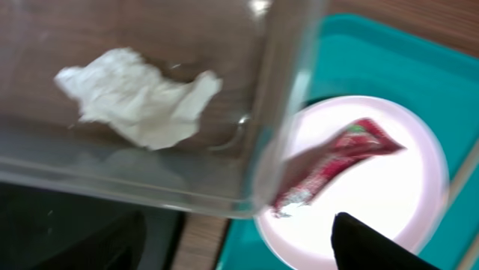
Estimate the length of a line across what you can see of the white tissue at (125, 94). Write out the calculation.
Actual span ≈ 12.6 cm
Endpoints: (57, 75), (198, 115)
Span in the image = √((198 − 57)² + (115 − 75)²) = 147 px
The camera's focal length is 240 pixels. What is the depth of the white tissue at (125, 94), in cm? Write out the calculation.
Distance from the camera = focal length × actual span / span in the image = 240 × 12.6 / 147 = 20.6 cm
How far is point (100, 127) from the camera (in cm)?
23.8
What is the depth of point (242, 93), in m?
0.239
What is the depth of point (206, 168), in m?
0.249
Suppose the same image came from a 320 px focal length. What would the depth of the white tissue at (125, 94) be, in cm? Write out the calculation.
Distance from the camera = focal length × actual span / span in the image = 320 × 12.6 / 147 = 27.4 cm
